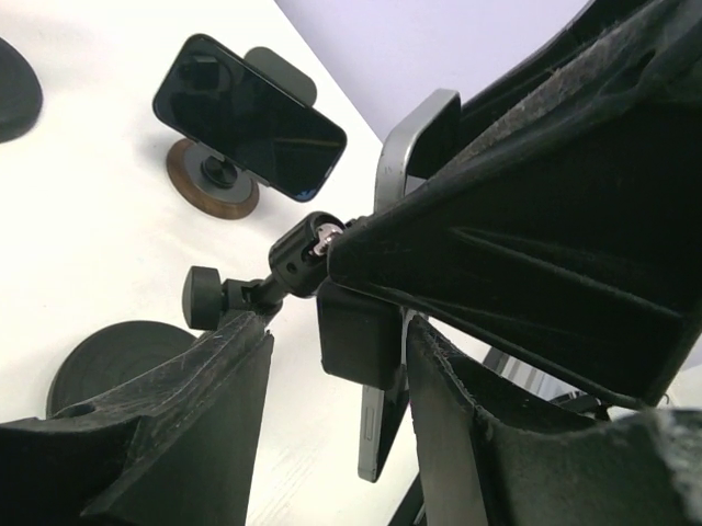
**What's the sideways correction so the jaws line up with the black base plate located at (133,345)?
[a] 13.8 centimeters left
[b] 13.8 centimeters right**
[a] 13.8 centimeters left

**How deep is the black phone relative to the fingertips, in the gripper's pointing direction?
[a] 118.2 centimeters
[b] 25.4 centimeters
[c] 54.8 centimeters
[d] 255.0 centimeters**
[b] 25.4 centimeters

**lateral offset of the black phone from the gripper fingers?
[a] 10.2 centimeters left
[b] 10.2 centimeters right**
[a] 10.2 centimeters left

